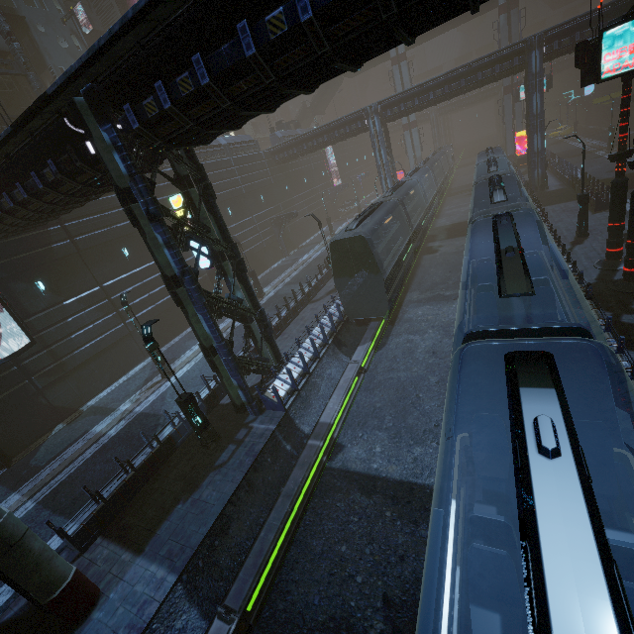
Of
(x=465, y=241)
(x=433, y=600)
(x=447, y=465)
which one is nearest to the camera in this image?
(x=433, y=600)

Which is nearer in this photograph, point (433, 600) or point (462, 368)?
point (433, 600)

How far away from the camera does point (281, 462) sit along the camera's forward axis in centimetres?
1175

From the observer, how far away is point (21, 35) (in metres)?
30.0

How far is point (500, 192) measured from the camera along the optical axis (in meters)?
13.1

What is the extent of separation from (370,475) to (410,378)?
4992 millimetres

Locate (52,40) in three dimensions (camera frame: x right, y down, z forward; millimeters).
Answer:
(-25392, -26531, 30375)

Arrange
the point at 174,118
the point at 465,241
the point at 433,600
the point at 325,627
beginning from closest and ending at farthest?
the point at 433,600, the point at 325,627, the point at 174,118, the point at 465,241

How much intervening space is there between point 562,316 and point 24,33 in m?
48.3

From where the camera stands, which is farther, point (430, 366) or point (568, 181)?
point (568, 181)

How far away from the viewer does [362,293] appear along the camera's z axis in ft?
56.3

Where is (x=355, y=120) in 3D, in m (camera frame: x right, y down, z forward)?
(3.96, -20.39, 32.88)

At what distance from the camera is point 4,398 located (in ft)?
53.9

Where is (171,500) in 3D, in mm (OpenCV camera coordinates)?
(-4943, 6259, 10797)

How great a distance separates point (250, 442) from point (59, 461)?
10270 mm

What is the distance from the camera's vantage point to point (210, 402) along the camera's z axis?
14.8 m

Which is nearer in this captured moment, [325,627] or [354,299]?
[325,627]

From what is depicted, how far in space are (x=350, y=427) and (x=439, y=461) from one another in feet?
11.8

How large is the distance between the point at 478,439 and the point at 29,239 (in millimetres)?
23505

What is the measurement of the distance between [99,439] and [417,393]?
15.4 metres

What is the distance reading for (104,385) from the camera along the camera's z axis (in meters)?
20.8

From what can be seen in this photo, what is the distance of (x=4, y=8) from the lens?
27.5m

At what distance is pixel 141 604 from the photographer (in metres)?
8.11
